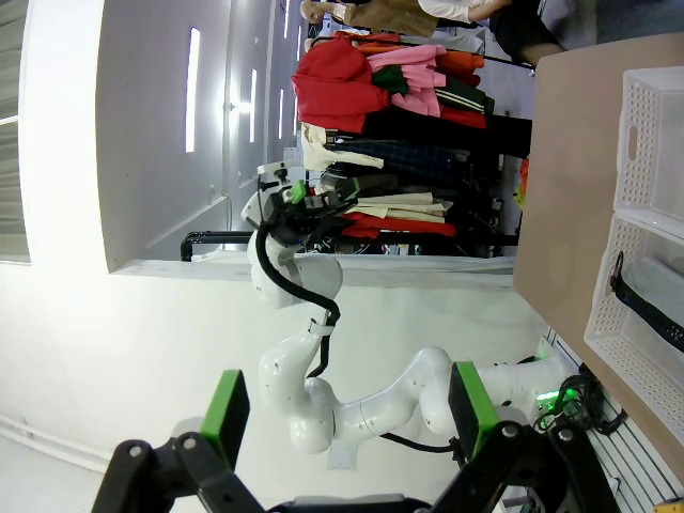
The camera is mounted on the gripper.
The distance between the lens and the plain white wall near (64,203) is 1.70 m.
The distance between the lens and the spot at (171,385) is 2.04 m.
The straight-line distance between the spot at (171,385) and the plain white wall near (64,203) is 1.20 m.
